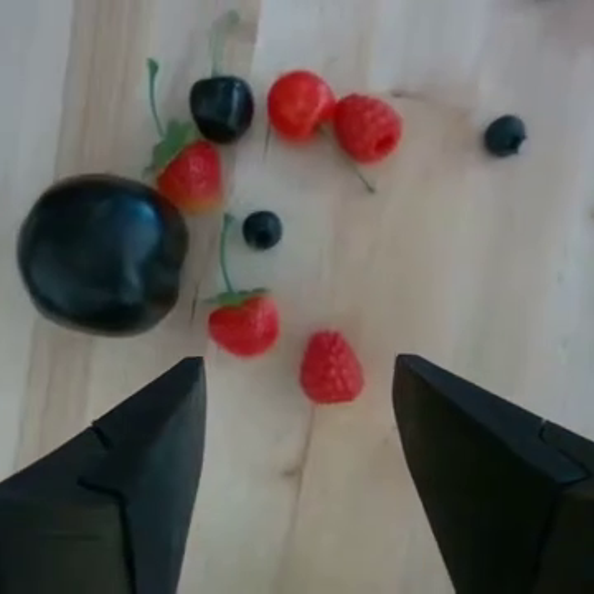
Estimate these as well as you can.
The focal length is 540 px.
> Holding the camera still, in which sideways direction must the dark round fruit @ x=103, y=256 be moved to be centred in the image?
right
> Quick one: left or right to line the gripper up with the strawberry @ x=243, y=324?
left
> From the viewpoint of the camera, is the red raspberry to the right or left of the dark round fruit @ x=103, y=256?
right
